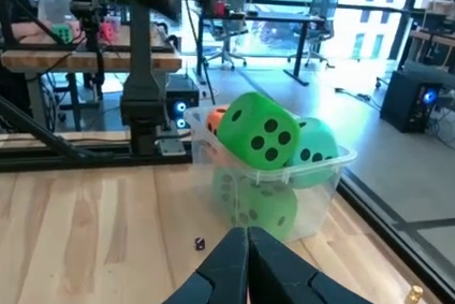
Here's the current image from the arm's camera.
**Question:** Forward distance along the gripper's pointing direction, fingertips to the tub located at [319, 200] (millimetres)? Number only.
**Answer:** 386

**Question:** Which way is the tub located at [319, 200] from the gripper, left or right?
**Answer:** right

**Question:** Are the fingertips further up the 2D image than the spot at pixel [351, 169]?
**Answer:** no

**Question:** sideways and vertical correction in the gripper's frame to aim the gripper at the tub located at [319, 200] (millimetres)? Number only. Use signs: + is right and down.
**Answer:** 137, 148

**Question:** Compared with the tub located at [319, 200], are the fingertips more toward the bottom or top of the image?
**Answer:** bottom

